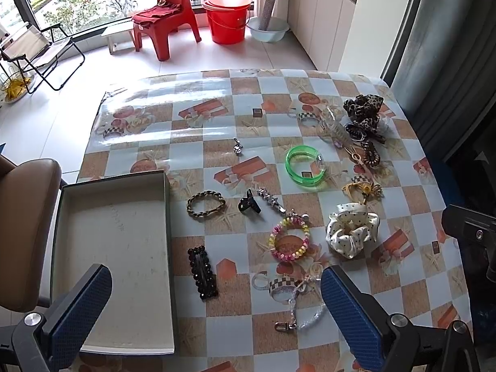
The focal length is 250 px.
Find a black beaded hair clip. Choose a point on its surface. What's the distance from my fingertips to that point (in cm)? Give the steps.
Where the fingertips would meet: pixel (214, 259), depth ≈ 13.1 cm
Black beaded hair clip: pixel (199, 261), depth ≈ 37.2 cm
Forward = object depth − fingertip depth = 37.2 − 13.1 = 24.1 cm
Right of the fingertips ≈ -2.3 cm
Down from the fingertips ≈ 6.8 cm
Distance = √(forward² + right² + down²) = √(24.1² + (-2.3)² + 6.8²) = 25.1 cm
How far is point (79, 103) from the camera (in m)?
1.463
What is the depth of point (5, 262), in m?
0.507
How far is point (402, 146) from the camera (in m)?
0.454
